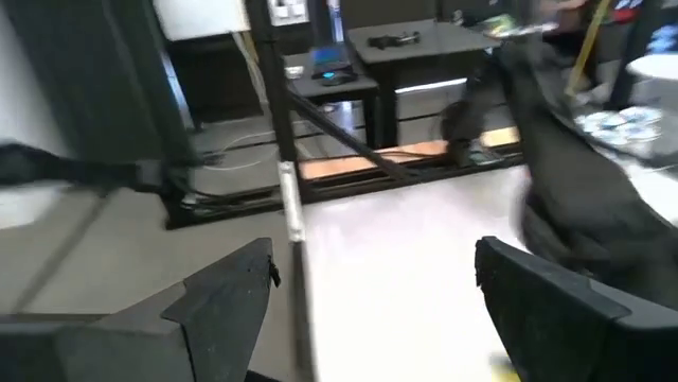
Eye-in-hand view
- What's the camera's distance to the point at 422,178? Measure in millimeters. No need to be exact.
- The point at 422,178 has a depth from the camera of 748 mm.
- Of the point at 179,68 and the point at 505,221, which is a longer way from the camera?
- In terms of distance to the camera, between the point at 179,68 and the point at 505,221 the larger belongs to the point at 179,68.
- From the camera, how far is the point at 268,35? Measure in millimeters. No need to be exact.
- The scene depth at the point at 268,35 is 552 mm.
